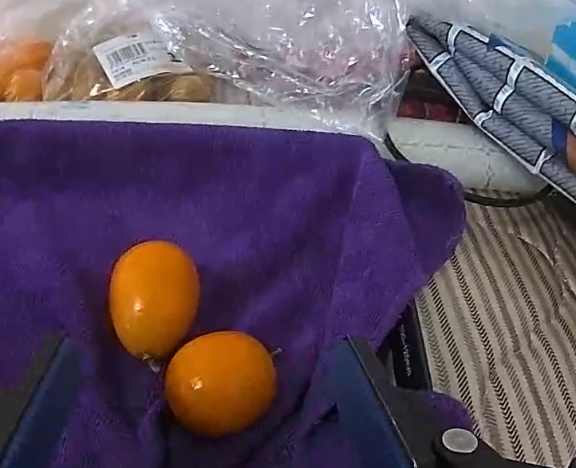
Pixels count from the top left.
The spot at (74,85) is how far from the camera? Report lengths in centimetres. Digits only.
26.3
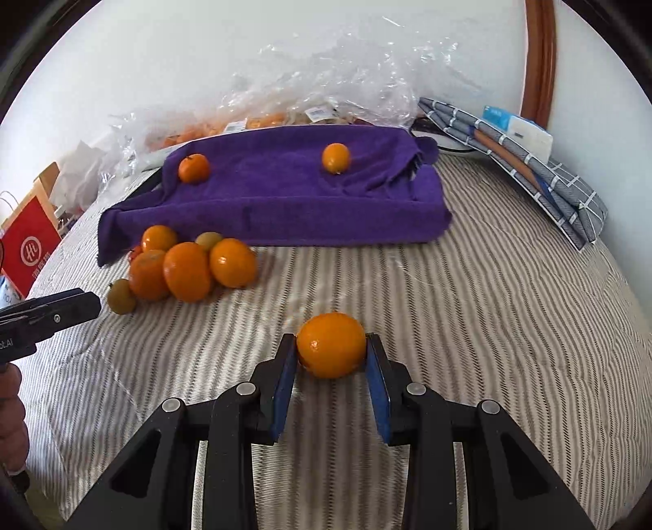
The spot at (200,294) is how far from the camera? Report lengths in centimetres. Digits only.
14.8
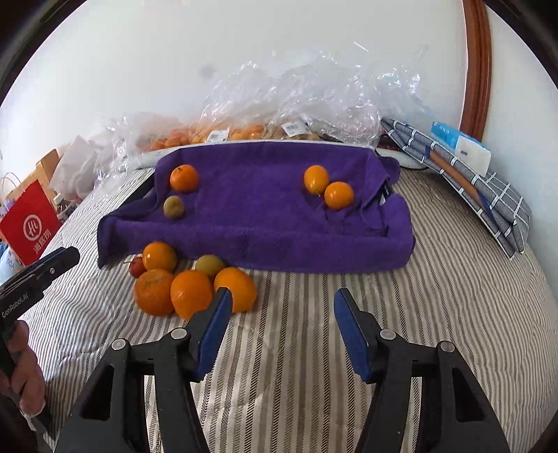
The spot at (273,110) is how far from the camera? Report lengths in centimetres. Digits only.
39.2
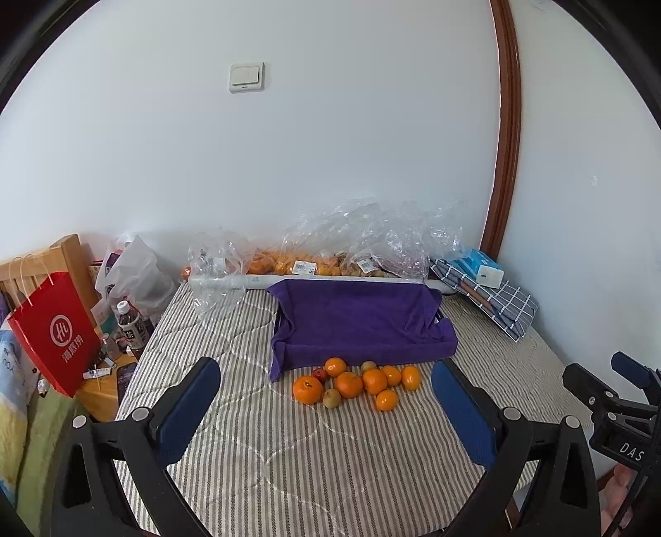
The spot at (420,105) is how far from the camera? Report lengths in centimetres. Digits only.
54.3
